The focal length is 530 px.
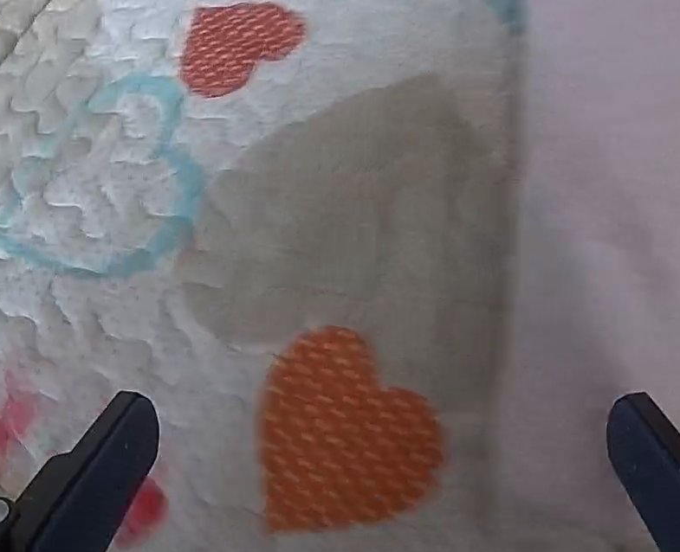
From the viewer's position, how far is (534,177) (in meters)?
0.145

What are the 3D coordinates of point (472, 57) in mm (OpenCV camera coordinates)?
(56, -94, 211)

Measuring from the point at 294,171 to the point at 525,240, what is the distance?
0.087m

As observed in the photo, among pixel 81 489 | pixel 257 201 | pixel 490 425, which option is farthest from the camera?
pixel 257 201

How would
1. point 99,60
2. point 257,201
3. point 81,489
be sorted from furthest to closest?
point 99,60
point 257,201
point 81,489

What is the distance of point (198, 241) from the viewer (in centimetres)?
17.7

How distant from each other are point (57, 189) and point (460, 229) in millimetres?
153

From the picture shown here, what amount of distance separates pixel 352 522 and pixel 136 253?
0.112 metres

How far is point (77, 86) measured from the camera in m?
0.208

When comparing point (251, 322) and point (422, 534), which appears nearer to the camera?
point (422, 534)

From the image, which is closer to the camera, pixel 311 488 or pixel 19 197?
pixel 311 488

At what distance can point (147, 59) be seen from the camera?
21.5 cm

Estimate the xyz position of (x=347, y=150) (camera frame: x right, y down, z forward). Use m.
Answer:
(0.003, -0.046, 0.191)

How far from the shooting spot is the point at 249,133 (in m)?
0.197

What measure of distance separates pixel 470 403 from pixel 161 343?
0.315ft

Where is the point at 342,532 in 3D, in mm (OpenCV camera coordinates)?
(0, 71, 136)

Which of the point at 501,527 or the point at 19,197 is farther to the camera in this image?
the point at 19,197

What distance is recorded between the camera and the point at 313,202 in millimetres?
183

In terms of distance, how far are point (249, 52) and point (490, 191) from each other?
4.73 inches

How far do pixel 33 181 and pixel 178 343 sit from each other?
0.098 meters

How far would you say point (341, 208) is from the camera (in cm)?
18.1

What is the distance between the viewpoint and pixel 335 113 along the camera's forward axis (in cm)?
19.9

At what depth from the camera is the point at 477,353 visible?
15.8 cm
